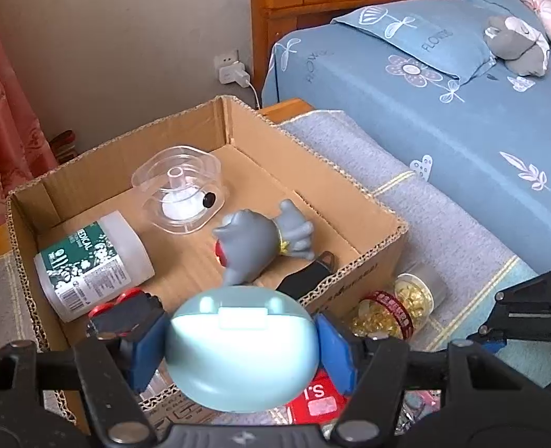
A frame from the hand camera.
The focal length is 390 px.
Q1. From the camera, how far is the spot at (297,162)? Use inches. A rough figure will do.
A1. 13

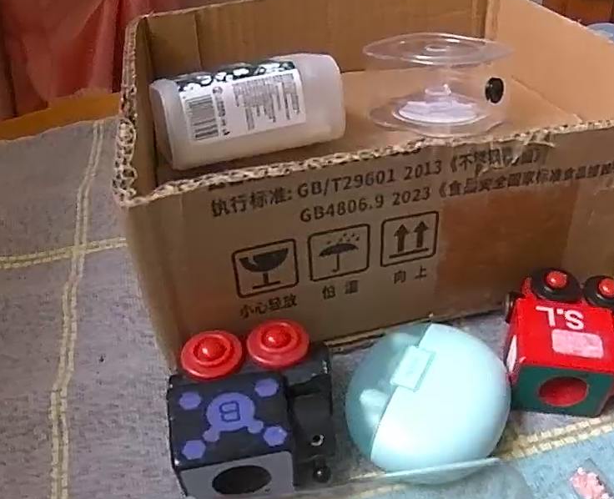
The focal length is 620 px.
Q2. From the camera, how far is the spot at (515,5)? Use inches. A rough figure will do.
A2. 15

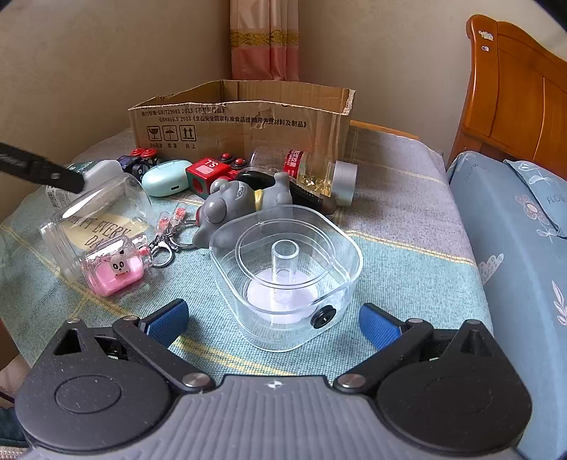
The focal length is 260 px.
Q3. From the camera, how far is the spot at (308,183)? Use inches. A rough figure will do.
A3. 9

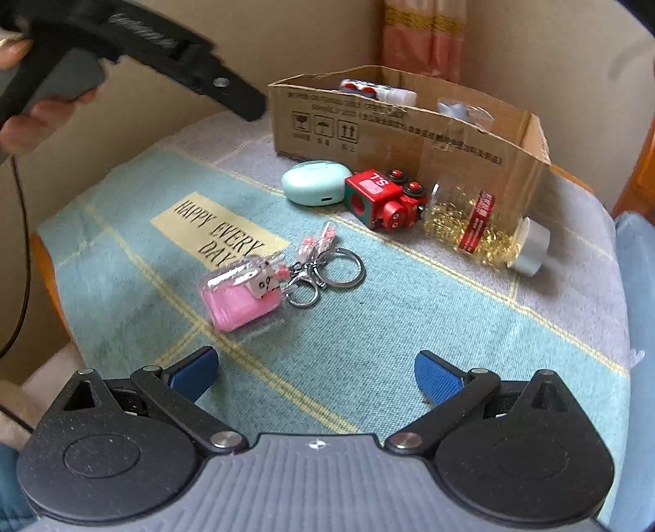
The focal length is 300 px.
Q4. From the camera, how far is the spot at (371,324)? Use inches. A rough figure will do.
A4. 7

